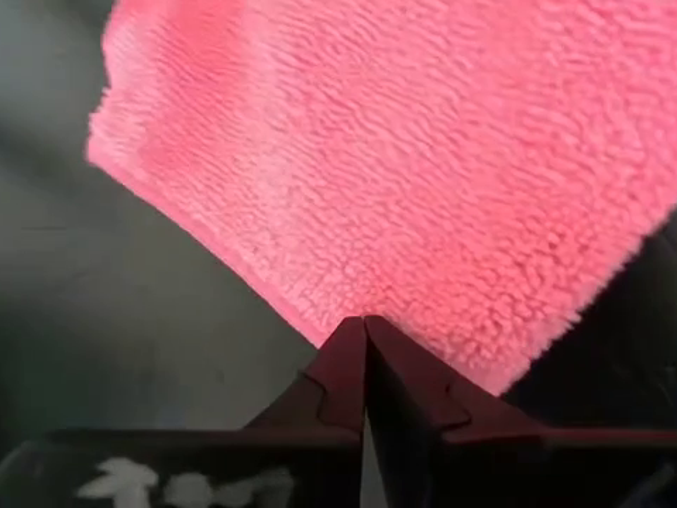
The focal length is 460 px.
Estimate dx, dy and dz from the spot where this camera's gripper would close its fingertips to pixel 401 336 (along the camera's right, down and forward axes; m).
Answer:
(0.008, -0.003, -0.017)

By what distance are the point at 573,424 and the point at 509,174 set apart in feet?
0.186

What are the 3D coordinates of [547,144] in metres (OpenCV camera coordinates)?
(0.045, -0.024, 0.102)

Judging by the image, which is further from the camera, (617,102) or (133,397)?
(133,397)

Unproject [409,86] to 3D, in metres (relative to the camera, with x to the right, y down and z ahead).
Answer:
(0.017, -0.041, 0.113)

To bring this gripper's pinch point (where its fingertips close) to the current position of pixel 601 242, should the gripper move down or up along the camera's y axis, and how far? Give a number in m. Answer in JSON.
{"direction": "up", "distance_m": 0.022}

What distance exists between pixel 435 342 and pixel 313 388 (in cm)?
4.8

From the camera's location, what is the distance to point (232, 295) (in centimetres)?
14.9

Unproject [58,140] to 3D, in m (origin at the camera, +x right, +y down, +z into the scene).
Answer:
(-0.123, -0.050, 0.194)

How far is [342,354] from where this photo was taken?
82 mm

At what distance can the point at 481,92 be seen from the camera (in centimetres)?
10.7

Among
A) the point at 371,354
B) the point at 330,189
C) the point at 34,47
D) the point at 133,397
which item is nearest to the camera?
the point at 371,354

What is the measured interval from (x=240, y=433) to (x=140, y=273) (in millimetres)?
151

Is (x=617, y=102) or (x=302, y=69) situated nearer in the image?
(x=617, y=102)

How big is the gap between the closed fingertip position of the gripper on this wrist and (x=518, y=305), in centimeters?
3.6

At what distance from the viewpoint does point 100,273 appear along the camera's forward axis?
18.1 centimetres

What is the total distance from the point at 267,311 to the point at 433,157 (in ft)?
0.224

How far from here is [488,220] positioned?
0.349ft

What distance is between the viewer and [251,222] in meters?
0.131

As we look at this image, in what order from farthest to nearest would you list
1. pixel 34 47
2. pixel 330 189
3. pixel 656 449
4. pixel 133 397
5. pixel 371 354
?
pixel 34 47
pixel 133 397
pixel 330 189
pixel 371 354
pixel 656 449

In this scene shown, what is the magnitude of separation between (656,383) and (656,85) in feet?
0.197

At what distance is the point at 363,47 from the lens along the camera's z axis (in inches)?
4.65

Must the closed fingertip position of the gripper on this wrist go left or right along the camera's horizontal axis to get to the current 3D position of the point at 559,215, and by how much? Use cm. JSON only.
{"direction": "right", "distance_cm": 4.3}

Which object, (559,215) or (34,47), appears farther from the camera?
(34,47)

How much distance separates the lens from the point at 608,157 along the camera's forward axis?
0.320 feet

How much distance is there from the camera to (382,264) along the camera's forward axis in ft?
0.377

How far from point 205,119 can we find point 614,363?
0.410ft
